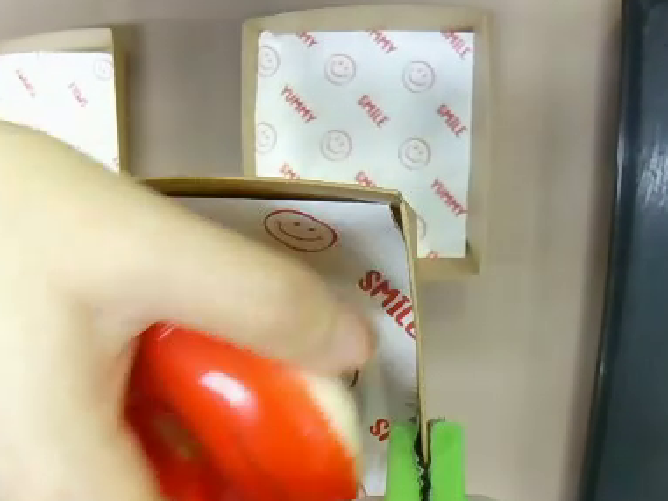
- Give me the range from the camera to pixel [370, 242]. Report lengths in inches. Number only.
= 5.6
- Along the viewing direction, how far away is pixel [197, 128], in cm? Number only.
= 38.3
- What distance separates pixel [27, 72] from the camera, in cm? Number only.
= 39.7
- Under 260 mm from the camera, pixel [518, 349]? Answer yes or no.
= No.
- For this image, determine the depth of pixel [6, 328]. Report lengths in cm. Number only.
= 11.5
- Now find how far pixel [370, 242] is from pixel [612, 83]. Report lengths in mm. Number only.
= 254
